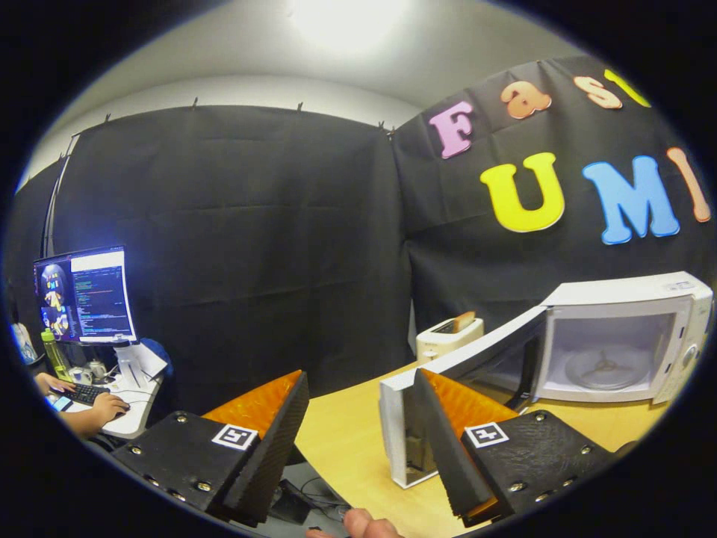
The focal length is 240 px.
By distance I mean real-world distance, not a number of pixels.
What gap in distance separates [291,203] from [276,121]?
1.852ft

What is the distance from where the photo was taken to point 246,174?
0.901 m

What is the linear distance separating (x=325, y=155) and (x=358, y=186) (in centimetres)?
24.8

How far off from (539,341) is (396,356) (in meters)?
0.879

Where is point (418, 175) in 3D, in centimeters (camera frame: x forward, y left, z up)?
(116.5, -30.9, 56.3)

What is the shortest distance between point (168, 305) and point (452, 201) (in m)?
1.285

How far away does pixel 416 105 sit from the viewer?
2.022 metres

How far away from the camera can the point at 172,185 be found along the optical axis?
74.4 cm

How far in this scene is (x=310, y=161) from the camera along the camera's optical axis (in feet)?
3.422

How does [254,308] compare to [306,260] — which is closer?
[254,308]

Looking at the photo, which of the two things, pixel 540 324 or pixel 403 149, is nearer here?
pixel 540 324

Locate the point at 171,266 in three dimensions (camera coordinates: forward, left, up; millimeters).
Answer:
(737, 715, 21)

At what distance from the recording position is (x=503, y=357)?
0.899 feet

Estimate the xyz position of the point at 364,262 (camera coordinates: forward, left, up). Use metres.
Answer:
(1.107, -0.025, 0.033)

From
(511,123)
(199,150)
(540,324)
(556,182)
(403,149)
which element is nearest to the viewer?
(540,324)

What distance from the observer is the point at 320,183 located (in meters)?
1.055

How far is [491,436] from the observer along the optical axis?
0.187ft

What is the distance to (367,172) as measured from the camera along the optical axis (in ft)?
3.866

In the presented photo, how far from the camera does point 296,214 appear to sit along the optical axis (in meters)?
0.989

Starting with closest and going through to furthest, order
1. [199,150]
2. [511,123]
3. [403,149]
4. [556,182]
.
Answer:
[556,182], [511,123], [199,150], [403,149]

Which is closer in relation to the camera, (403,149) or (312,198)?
(312,198)

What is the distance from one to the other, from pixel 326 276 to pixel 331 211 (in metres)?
0.337

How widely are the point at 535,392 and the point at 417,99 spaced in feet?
9.442
